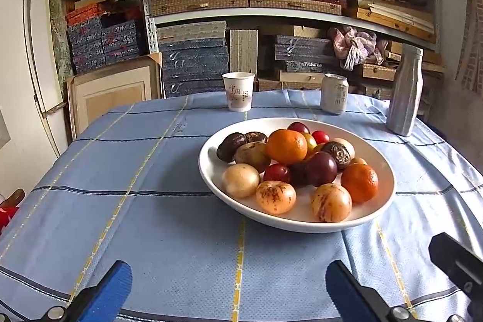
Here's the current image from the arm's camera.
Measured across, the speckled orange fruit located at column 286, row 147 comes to 0.05 m.
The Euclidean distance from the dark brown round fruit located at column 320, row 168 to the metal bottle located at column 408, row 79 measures 0.38 m.
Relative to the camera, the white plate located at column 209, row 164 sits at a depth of 0.30 m.
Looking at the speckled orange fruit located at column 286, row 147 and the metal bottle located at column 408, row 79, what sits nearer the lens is the speckled orange fruit.
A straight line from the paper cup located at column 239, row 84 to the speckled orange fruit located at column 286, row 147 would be 0.29 m long.
